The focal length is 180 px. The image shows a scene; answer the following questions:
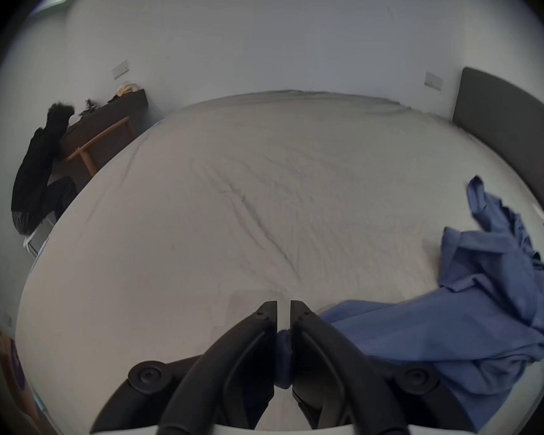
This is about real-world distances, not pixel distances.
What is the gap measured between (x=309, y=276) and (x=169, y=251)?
6.54 inches

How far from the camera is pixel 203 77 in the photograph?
0.87 m

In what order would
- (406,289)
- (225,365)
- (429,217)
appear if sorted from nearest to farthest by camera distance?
(225,365), (406,289), (429,217)

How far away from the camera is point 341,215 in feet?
0.72

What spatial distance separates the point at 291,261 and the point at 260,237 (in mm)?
47

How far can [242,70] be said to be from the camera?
0.85m

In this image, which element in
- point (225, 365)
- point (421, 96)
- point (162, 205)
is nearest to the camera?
point (225, 365)

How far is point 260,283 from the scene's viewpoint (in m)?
0.17

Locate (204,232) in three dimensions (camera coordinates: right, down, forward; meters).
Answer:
(-0.084, 0.018, 0.217)

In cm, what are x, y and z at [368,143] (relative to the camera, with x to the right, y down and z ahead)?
(22.7, -18.0, 36.7)

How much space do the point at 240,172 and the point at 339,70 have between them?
105.1 centimetres

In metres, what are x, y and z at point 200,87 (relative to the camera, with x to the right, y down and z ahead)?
(-0.473, -0.840, 0.925)

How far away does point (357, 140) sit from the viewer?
1.236 feet

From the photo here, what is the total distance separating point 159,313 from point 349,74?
1.31 m

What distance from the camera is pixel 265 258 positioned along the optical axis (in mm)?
185

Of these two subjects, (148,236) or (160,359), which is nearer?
(160,359)

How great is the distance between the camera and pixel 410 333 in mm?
101

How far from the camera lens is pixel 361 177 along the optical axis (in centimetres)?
27.2

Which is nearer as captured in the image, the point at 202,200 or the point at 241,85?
the point at 202,200

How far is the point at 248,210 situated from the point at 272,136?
0.820 feet

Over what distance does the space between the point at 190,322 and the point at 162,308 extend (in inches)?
1.44

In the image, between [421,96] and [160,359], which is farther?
[421,96]

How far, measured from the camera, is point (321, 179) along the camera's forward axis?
27.2 centimetres
